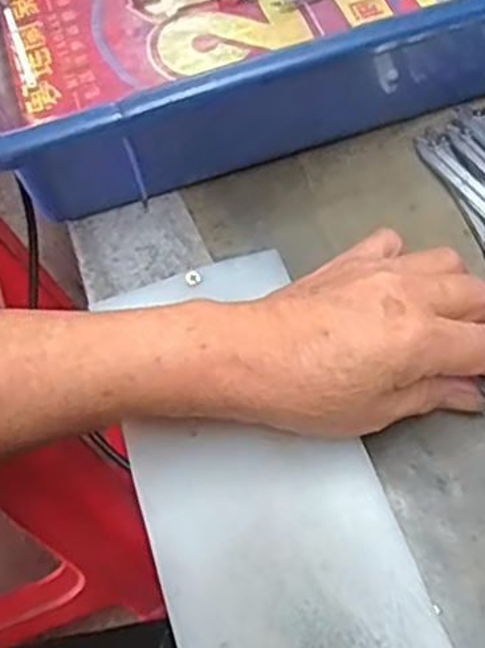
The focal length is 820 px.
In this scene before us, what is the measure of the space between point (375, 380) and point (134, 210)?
183mm

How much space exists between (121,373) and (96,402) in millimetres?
16

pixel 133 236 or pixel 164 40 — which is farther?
pixel 164 40

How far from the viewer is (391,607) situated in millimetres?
303

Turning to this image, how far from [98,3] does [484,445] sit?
35.1 centimetres

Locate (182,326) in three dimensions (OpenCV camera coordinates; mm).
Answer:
(-22, 1, 311)

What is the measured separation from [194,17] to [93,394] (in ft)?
0.904

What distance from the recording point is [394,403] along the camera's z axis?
0.318 metres

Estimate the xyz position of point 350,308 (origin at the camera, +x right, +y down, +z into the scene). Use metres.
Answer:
(0.041, -0.006, 0.307)

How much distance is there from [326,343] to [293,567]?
0.286ft

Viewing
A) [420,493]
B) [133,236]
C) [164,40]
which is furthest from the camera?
[164,40]

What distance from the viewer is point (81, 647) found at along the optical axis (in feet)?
1.472

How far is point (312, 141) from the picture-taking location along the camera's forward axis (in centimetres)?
42.7

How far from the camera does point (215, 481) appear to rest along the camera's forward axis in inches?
13.10

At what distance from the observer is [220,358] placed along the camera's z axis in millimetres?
305

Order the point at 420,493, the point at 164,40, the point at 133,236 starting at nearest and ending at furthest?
the point at 420,493 → the point at 133,236 → the point at 164,40

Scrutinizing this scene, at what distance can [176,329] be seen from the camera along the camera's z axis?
309 millimetres

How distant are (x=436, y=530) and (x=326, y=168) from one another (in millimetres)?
198

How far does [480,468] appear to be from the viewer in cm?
33.4

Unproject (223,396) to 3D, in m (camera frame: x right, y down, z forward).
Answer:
(-0.007, 0.027, 0.307)

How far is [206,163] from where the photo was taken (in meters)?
0.414

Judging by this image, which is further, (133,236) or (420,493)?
(133,236)
